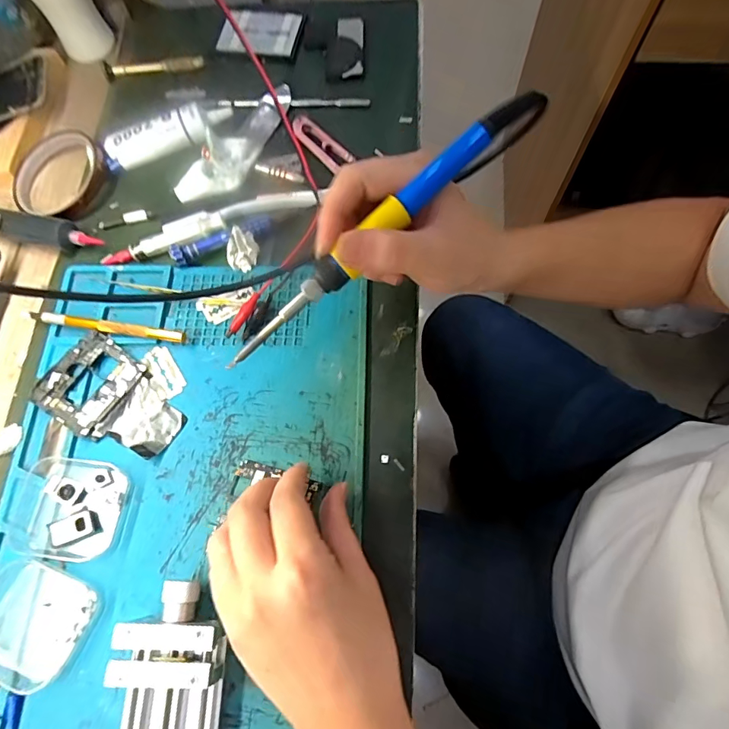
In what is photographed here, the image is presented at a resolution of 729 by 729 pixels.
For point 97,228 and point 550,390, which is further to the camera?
point 550,390

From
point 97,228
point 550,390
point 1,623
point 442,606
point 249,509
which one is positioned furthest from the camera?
point 550,390

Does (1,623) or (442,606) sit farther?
(442,606)

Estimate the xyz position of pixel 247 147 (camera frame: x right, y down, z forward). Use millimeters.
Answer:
(-99, -183, 389)

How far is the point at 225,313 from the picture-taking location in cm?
34.5

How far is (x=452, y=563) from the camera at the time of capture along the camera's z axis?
1.493 feet

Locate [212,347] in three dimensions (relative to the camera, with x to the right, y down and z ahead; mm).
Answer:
(-115, -12, 336)

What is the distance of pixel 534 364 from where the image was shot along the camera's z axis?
21.94 inches

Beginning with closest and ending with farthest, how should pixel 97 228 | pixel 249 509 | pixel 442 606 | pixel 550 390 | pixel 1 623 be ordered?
pixel 249 509 < pixel 1 623 < pixel 97 228 < pixel 442 606 < pixel 550 390

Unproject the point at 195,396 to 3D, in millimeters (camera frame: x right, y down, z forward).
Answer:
(-123, 24, 321)

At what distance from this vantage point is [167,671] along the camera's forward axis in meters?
0.227

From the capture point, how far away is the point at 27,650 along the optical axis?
10.08 inches

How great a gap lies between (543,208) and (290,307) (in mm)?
913

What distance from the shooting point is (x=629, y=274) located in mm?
335

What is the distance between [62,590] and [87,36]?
0.511 metres

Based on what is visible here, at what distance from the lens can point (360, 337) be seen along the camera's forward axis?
0.330 metres

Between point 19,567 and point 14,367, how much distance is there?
15.3 cm

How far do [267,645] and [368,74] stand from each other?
468 millimetres

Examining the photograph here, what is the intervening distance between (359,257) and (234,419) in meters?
0.155

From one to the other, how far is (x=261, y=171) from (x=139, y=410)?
0.736 feet

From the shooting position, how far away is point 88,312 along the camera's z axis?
34.8cm

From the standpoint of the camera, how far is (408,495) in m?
0.291
